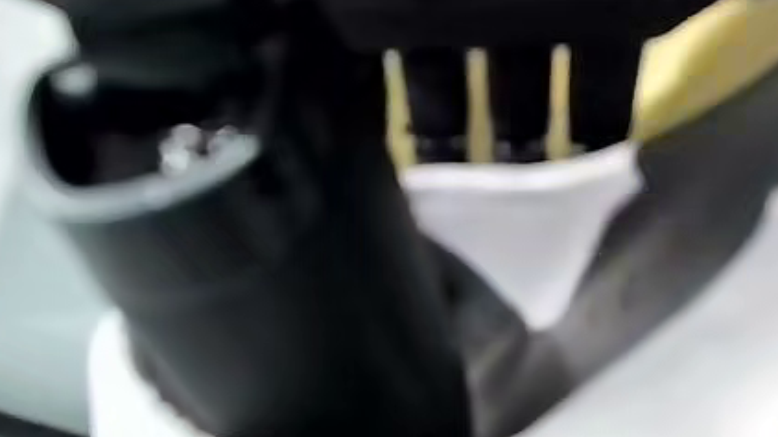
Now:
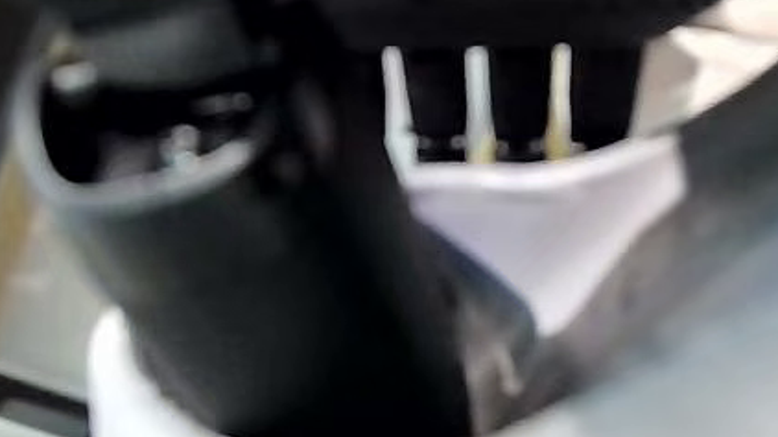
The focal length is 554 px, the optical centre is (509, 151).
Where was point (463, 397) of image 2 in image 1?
on the gripper
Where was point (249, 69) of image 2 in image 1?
on the gripper
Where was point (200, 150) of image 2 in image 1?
on the gripper
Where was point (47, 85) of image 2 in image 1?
on the gripper
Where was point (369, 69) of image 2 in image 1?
on the gripper
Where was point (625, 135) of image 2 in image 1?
on the gripper
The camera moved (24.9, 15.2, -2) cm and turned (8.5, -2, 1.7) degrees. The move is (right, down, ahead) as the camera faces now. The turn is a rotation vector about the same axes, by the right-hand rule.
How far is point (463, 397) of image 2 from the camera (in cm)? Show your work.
Match in image 1: it moves with the camera, so can't triangulate
Depth by eye ~ 8.5 cm
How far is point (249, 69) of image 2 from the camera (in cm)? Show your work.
Match in image 1: it moves with the camera, so can't triangulate
Depth by eye ~ 5.3 cm
